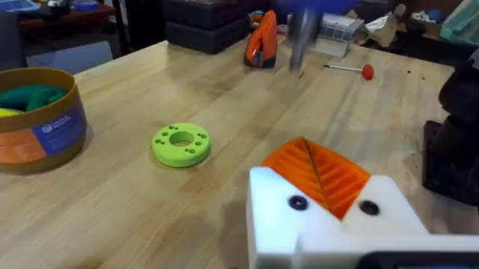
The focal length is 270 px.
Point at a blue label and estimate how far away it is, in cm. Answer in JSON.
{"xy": [58, 131], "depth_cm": 35.3}
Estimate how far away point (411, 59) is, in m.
0.813
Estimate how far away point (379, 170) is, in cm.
41.9
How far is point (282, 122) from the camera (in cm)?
50.8
